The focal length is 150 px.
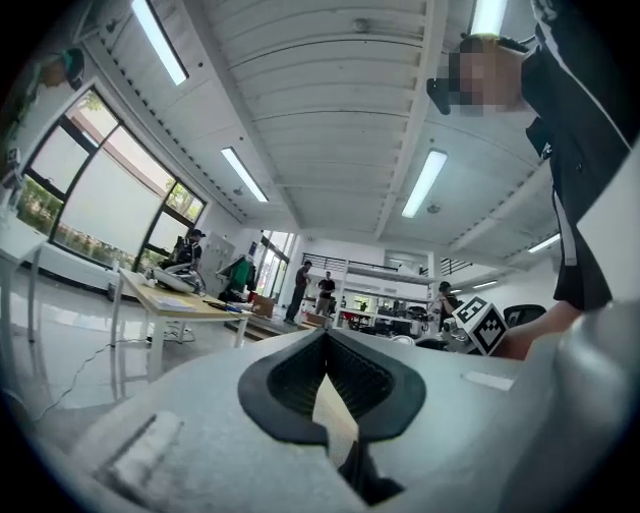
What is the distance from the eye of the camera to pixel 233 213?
3766mm

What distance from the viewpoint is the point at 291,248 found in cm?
601.8

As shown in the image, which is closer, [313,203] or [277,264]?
[313,203]

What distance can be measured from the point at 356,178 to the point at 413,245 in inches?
86.86

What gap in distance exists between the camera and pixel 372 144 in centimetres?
152.3

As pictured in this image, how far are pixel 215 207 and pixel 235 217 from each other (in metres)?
0.701

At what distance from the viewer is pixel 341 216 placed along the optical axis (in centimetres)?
323.4

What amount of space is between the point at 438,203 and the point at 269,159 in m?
2.783

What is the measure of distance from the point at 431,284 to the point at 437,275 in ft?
0.963

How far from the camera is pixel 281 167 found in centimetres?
223.2

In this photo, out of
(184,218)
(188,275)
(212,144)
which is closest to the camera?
(188,275)

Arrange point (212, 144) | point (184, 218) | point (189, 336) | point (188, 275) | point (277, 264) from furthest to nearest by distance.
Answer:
point (277, 264)
point (184, 218)
point (212, 144)
point (189, 336)
point (188, 275)

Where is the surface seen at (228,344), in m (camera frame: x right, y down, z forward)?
(-1.426, 1.377, 2.011)

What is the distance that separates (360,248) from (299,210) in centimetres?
402.5

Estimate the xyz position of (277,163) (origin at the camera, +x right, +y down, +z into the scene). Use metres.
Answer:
(-0.678, -1.468, 2.154)

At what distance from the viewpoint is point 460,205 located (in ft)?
6.265

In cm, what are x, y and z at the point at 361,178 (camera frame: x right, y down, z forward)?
(62.3, -116.7, 210.1)

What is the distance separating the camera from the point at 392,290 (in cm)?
669.8

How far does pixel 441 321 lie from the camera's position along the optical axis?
218.6 centimetres

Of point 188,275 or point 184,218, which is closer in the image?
point 188,275

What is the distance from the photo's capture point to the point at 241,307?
3.640 m

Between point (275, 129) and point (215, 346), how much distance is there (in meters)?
3.048

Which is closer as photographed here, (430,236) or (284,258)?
(430,236)
